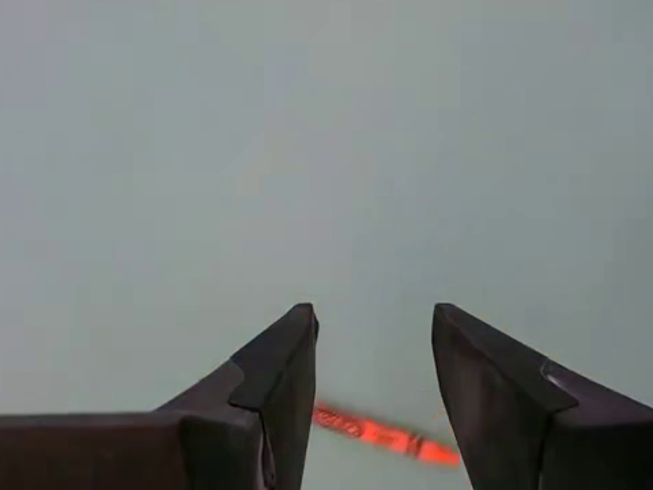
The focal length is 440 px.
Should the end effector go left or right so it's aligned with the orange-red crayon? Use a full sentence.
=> To line up with the orange-red crayon, the gripper must shift right.
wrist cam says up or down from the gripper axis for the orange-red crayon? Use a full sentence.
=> Aiming the end effector at the orange-red crayon requires, in the camera image, a move down.
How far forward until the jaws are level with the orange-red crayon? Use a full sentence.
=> Moving straight along its axis, the tool tip reaches the level of the orange-red crayon after 62 mm.
